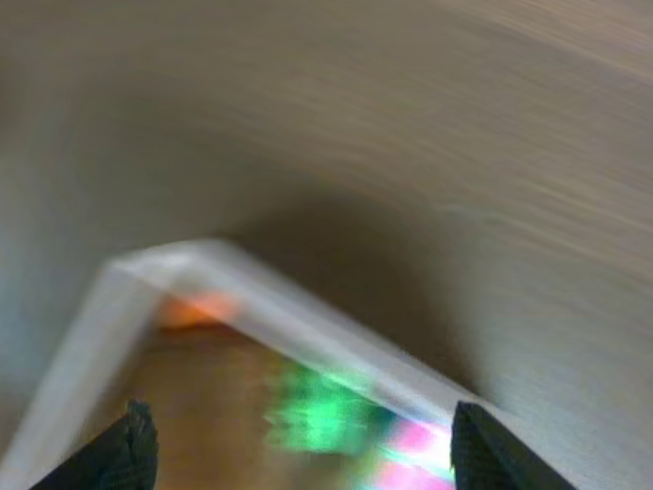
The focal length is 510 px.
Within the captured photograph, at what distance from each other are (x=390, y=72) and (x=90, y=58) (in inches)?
6.21

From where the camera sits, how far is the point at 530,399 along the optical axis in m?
0.281

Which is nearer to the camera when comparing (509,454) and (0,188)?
(509,454)

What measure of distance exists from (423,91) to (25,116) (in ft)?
0.690

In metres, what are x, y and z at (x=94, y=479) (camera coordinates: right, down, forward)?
(-0.031, 0.031, 0.065)

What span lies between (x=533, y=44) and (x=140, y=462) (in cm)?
27.1

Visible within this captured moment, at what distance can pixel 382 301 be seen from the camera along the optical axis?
0.273 meters

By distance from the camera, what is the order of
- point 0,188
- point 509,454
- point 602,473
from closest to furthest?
point 509,454
point 0,188
point 602,473

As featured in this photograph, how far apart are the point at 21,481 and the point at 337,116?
0.265 meters

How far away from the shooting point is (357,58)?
266 mm

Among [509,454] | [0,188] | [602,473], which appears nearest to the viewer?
[509,454]

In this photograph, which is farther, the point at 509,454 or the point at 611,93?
the point at 611,93

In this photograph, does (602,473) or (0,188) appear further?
(602,473)

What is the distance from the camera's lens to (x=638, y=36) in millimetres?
272

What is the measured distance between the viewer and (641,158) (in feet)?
0.905

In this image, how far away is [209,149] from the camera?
26.4 centimetres

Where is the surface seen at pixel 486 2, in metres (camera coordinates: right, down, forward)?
(0.082, -0.125, 0.267)

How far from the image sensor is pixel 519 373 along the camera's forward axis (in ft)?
0.918

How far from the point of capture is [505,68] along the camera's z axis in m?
0.270

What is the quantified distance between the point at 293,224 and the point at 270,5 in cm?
11.4

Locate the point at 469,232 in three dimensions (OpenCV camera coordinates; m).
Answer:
(0.074, -0.007, 0.274)

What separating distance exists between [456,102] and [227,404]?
0.616 ft

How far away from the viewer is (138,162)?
0.263 meters
